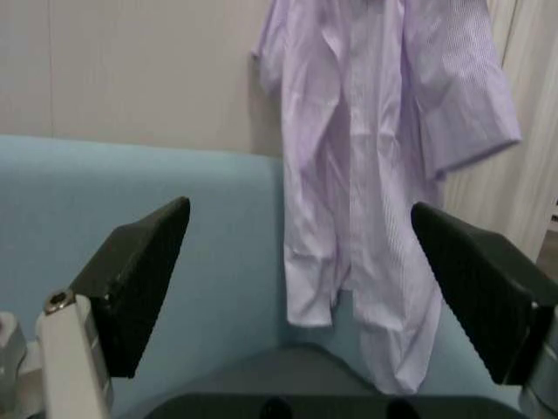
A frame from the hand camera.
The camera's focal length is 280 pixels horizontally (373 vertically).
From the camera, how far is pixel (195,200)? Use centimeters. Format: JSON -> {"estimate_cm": 59.1}
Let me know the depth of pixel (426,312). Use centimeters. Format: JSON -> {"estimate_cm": 52.1}
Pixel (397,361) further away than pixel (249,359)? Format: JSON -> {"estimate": false}
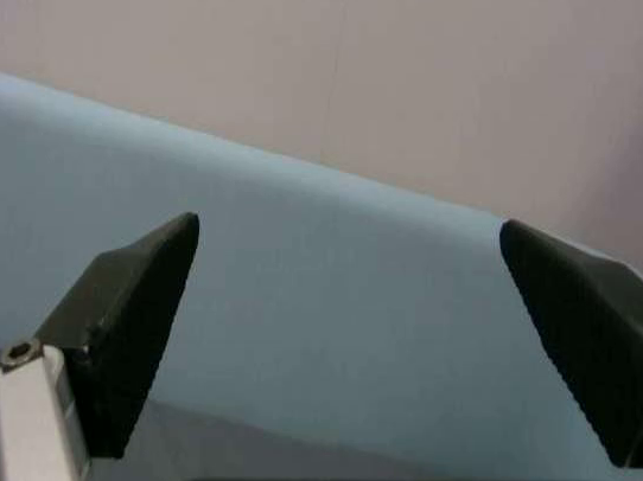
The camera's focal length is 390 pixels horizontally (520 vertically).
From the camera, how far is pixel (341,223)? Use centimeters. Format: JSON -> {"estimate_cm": 36.3}
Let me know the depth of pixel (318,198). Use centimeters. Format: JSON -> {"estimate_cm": 36.1}
